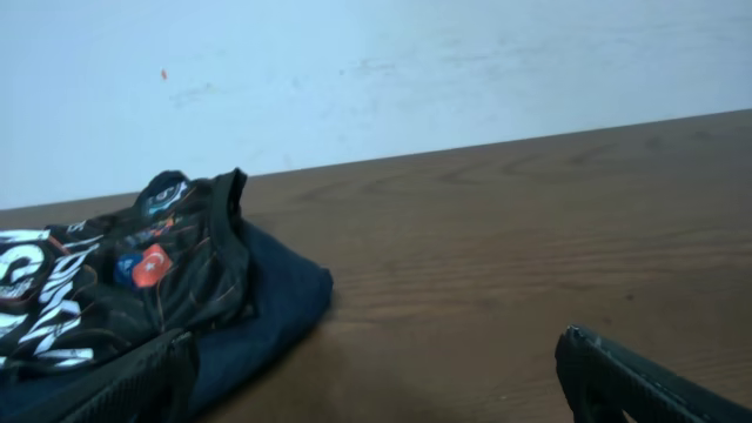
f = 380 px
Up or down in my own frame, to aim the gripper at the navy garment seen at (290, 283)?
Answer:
Down.
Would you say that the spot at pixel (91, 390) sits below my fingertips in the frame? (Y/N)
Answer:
Y.
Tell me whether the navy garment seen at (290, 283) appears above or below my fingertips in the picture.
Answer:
Above.
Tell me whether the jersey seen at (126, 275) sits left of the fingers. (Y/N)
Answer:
Y.
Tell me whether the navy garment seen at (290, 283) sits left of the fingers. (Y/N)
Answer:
Y.
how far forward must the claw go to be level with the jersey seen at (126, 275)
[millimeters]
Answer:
136 mm.
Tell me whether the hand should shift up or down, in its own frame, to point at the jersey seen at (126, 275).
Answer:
Down.
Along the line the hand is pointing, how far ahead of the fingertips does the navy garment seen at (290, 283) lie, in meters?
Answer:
0.167 m.
